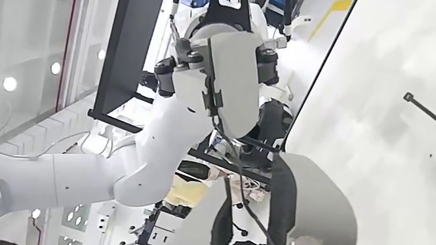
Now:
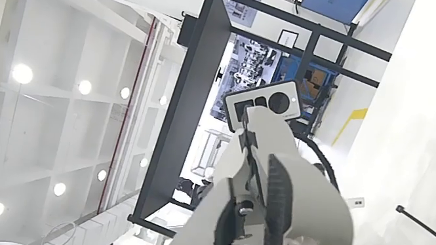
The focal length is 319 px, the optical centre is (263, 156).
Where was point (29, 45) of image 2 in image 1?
out of view
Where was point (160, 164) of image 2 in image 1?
[118, 56]
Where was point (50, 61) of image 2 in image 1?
out of view
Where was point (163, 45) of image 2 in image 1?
out of view
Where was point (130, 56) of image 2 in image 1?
out of view
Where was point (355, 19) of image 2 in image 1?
out of view
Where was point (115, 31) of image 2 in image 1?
out of view
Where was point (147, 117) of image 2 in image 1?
out of view
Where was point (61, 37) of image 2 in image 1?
out of view
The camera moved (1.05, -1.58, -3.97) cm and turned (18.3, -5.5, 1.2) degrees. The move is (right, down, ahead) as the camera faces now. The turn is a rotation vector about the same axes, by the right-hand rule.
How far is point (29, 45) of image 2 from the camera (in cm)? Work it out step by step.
Match in image 1: out of view, so can't triangulate
Depth: about 257.4 cm
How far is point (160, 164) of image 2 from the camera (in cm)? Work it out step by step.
Match in image 1: (118, 56)
Lens distortion: small
With the camera's turn undone = (118, 56) rotated by (-18.3, 5.5, -1.2) degrees = (158, 165)
Disparity in x = 158 - 160 = -2 px, too small to triangulate
Depth: about 95.4 cm
